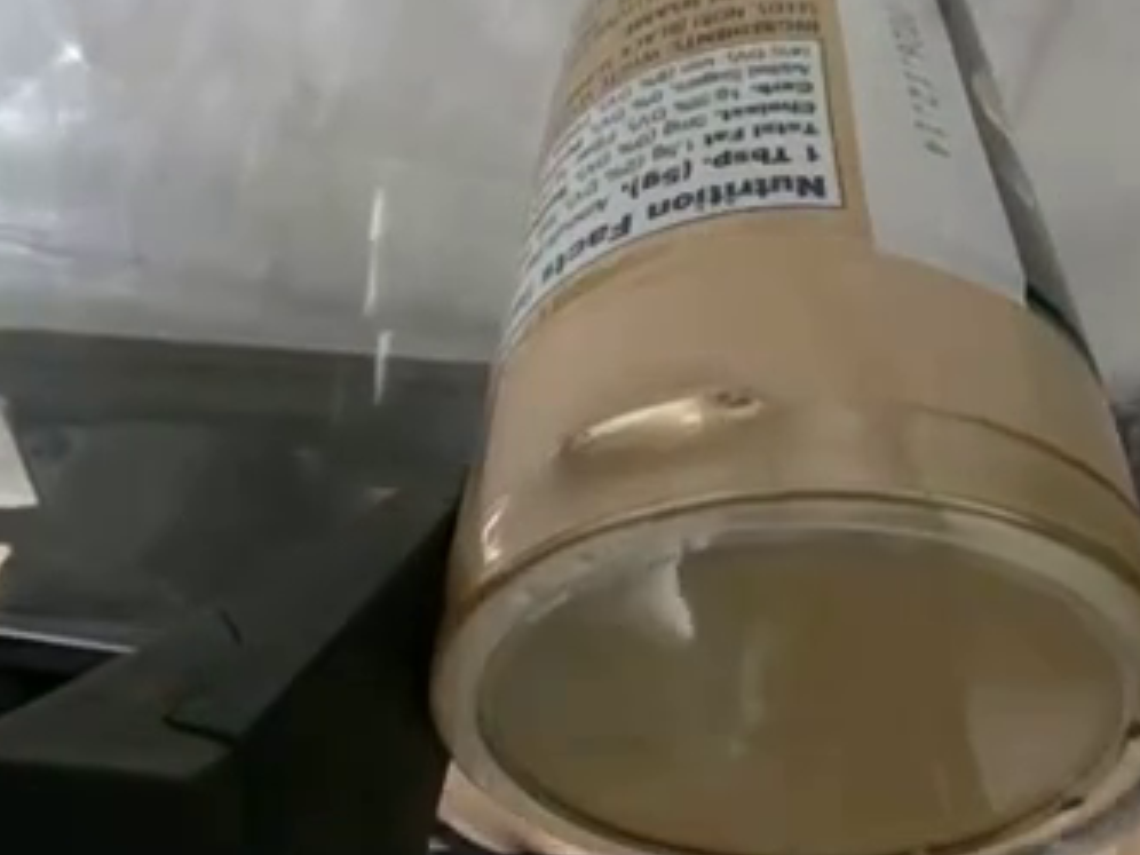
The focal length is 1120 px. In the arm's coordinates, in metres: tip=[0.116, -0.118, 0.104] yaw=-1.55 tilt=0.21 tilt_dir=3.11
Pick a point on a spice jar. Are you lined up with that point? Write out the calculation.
Spice jar: at (781, 276)
Going straight down, the gripper lands at: (788, 514)
Error right in the picture ≈ -0.002 m
Error up in the picture ≈ 0.030 m
Picture right, in the arm's axes = (cos(yaw), sin(yaw)) = (cos(-1.55), sin(-1.55)) = (0.021, -1.000)
Picture up, in the arm's axes = (-sin(yaw), cos(yaw)) = (1.000, 0.021)
Move = error right × picture right + error up × picture up = -0.002 × (0.021, -1.000) + 0.030 × (1.000, 0.021) = (0.030, 0.003) m
Goal = tip + move = (0.116, -0.118) + (0.030, 0.003) = (0.146, -0.115) m
Length of the move = √(0.030² + 0.003²) = 0.030 m
Lined up (within 0.02 m)? 0.030 ≥ 0.02, so no
